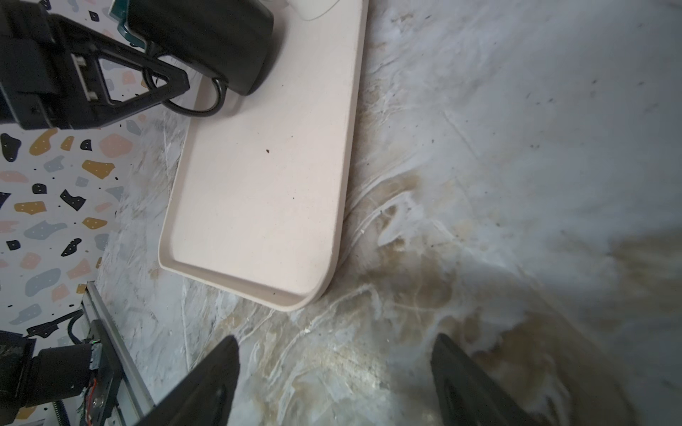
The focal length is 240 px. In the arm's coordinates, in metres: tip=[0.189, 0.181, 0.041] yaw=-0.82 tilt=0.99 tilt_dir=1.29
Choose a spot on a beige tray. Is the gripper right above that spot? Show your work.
Beige tray: pixel (252, 231)
Spot straight below the gripper: (375, 339)
Offset right in the image ≈ -0.109 m
Offset up in the image ≈ 0.066 m
Image right, in the arm's axes = (cos(yaw), sin(yaw)) = (cos(-0.82), sin(-0.82)) = (0.682, -0.731)
Image up, in the arm's axes = (-sin(yaw), cos(yaw)) = (0.731, 0.682)
Move = offset right × image right + offset up × image up = -0.109 × (0.682, -0.731) + 0.066 × (0.731, 0.682) = (-0.026, 0.125) m
New position = tip + move = (0.189, 0.181) + (-0.026, 0.125) = (0.163, 0.306) m
Distance to move = √((-0.026)² + 0.125²) = 0.128 m
Lined up (within 0.02 m)? 0.128 ≥ 0.02, so no
